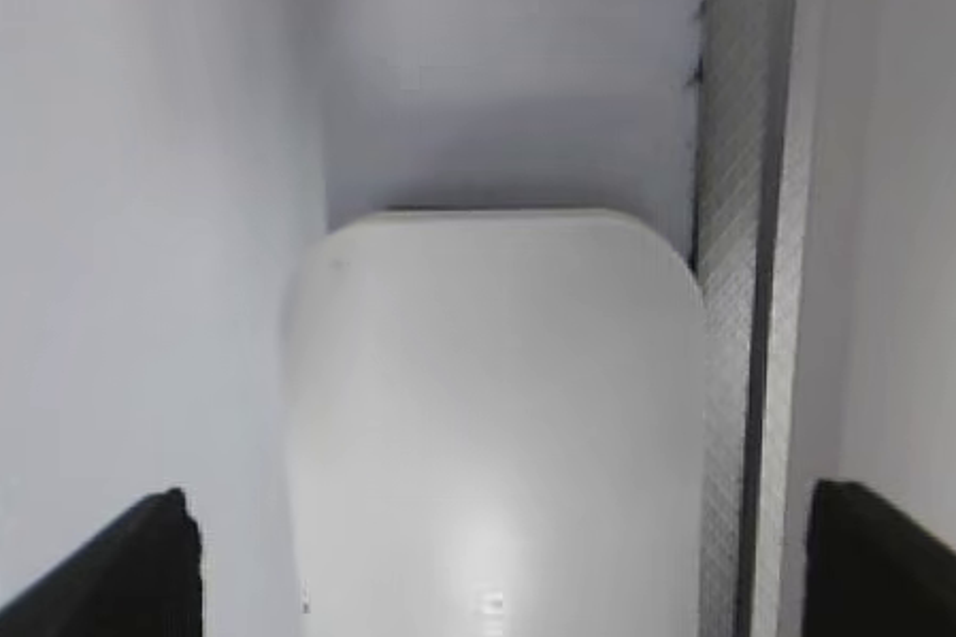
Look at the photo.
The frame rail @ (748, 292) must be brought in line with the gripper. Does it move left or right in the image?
left
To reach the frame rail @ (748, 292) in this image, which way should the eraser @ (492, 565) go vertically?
up
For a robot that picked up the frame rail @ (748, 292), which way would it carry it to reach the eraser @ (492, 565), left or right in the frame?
left
